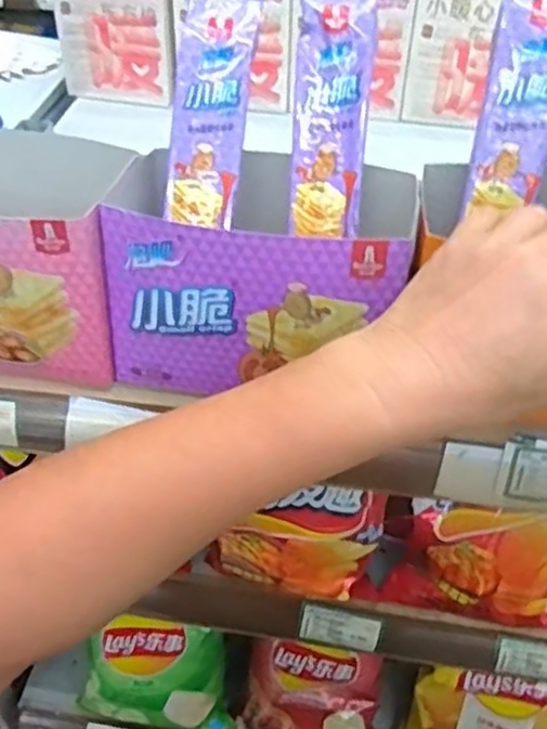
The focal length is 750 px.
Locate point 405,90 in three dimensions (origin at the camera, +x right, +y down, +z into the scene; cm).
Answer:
(12.6, -26.1, 74.0)

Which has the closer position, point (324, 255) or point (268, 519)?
point (324, 255)

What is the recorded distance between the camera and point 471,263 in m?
0.310

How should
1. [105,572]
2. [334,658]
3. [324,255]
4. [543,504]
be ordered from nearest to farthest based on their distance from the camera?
1. [105,572]
2. [324,255]
3. [543,504]
4. [334,658]

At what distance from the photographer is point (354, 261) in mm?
374

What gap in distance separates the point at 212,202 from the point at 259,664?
1.563ft

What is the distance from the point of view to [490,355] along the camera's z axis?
0.291m

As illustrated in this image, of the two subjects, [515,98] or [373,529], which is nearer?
[515,98]

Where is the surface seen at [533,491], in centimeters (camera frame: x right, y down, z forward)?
(14.6, 7.1, 42.2)

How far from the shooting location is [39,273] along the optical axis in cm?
40.0

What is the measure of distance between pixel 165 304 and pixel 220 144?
0.100 metres

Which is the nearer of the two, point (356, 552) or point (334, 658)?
point (356, 552)

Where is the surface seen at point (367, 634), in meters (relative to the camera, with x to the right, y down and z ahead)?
(0.072, 0.205, 0.562)

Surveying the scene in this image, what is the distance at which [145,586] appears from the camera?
0.306 meters

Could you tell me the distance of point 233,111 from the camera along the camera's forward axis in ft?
1.417

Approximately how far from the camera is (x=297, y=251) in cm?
37.2

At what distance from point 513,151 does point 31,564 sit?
12.60 inches

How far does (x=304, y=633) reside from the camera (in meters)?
0.570

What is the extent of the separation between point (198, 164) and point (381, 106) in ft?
1.245

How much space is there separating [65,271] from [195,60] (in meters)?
0.139

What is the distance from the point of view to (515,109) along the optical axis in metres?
0.408

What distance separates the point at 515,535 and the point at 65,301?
0.331 m

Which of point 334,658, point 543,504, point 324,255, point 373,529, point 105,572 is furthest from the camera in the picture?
point 334,658
